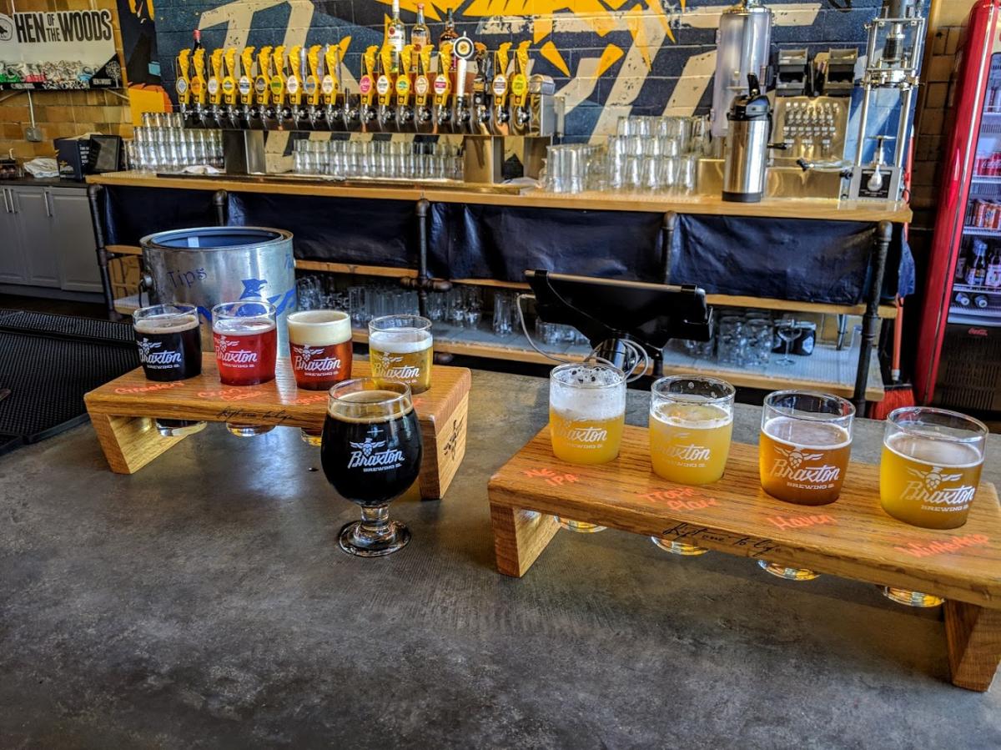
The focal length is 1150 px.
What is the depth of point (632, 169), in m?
3.358
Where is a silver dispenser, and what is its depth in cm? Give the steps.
Location: (746, 146)
Edge pixels: (741, 203), (752, 73)
Size in pixels = sqrt((752 - 741)^2 + (203 - 73)^2) = 130 px
True size ≈ 33.2 cm
Distance from the camera = focal length * true size / size in pixels = 1150 * 33.2 / 130 = 293.7 cm
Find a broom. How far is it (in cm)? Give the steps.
Location: (897, 386)
Edge pixels: (889, 415), (912, 133)
Size in pixels = sqrt((912 - 889)^2 + (415 - 133)^2) = 283 px
True size ≈ 84.2 cm
Distance from the camera = focal length * true size / size in pixels = 1150 * 84.2 / 283 = 342.2 cm
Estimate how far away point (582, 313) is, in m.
1.316
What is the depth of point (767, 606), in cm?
107.7
